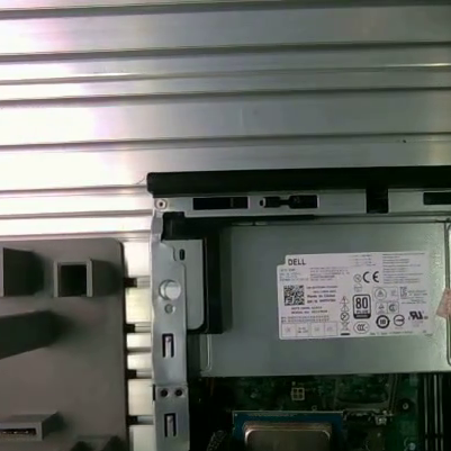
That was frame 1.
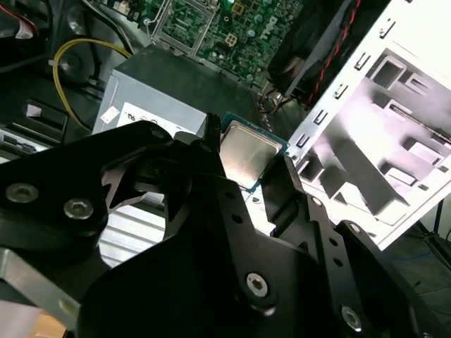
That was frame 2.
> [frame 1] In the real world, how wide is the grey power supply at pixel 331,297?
109 millimeters
